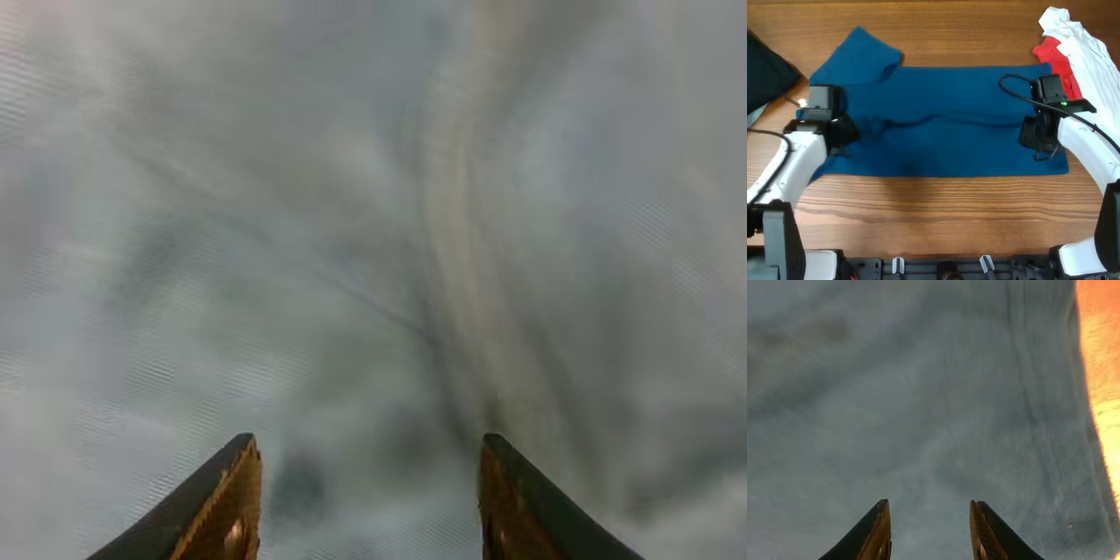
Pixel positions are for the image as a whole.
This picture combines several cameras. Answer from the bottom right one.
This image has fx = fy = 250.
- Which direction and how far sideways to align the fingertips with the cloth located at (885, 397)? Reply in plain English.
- Should be 0.025 m left.
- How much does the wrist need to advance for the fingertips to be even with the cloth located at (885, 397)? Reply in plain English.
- Something like 0.045 m.
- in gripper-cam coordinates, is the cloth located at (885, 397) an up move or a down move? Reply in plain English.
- Up in the wrist-cam view.
